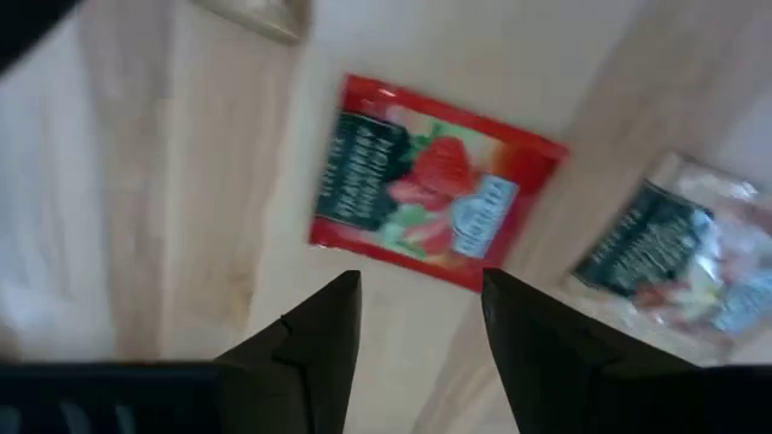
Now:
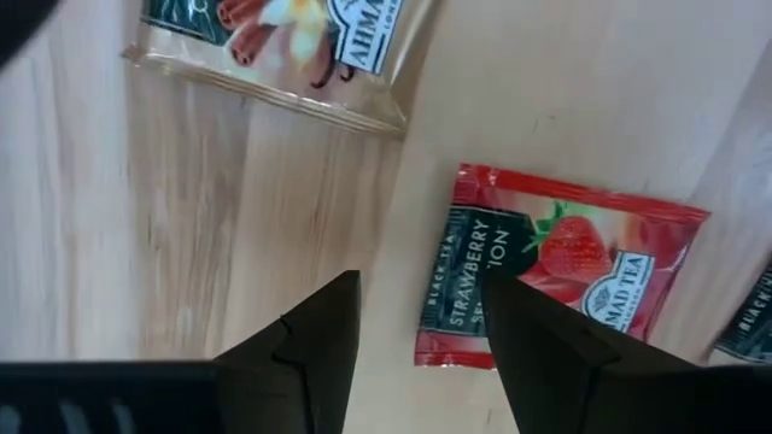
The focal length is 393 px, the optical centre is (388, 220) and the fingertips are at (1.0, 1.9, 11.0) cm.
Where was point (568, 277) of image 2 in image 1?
[438, 190]
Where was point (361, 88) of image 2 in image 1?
out of view
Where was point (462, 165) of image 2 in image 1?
[354, 77]
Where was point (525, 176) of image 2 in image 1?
[409, 94]
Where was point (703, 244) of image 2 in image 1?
[565, 179]
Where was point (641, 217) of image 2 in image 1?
[508, 146]
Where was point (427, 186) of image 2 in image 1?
[322, 90]
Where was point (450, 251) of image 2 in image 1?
[341, 152]
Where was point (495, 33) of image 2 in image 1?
out of view
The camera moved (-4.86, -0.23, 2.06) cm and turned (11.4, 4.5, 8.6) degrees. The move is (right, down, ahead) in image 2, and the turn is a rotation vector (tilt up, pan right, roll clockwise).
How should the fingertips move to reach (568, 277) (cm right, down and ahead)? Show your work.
Same point in image 1: (438, 190)
Lens distortion: small
Without the rotation = (438, 190) rotated by (-11.4, -4.5, -8.6) degrees = (408, 263)
Parallax in x = 408 - 568 = -160 px
Pixels from centre = 408 - 388 = 20 px
Depth = (focal length * move right - pixels from centre * move ahead) / parallax = (393 * (-4.86) - 20 * 2.06) / (-160) = (-1909.98 - 41.2) / (-160) = -1951.18 / (-160) = 12.2 cm
Right of the camera = (x - centre x) * depth / focal length = (568 - 388) * 12.2 / 393 = 5.6 cm
Down from the camera = (y - centre y) * depth / focal length = (277 - 220) * 12.2 / 393 = 1.8 cm
Offset = (right, down, depth) - fingertips = (5.6, 1.8, 12.2) - (1.0, 1.9, 11.0) = (4.6, -0.1, 1.2) cm
Between the fingers? maybe
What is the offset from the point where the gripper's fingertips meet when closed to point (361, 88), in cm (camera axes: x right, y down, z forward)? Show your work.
Same point in image 1: out of view, so can't triangulate
Depth by eye ~ 10.2 cm
Right of the camera = (x - centre x) * depth / focal length = (361 - 388) * 10.2 / 393 = -0.7 cm
Down from the camera = (y - centre y) * depth / focal length = (88 - 220) * 10.2 / 393 = -3.4 cm
Offset = (right, down, depth) - fingertips = (-0.7, -3.4, 10.2) - (1.0, 1.9, 11.0) = (-1.7, -5.3, -0.8) cm
Between the fingers? no
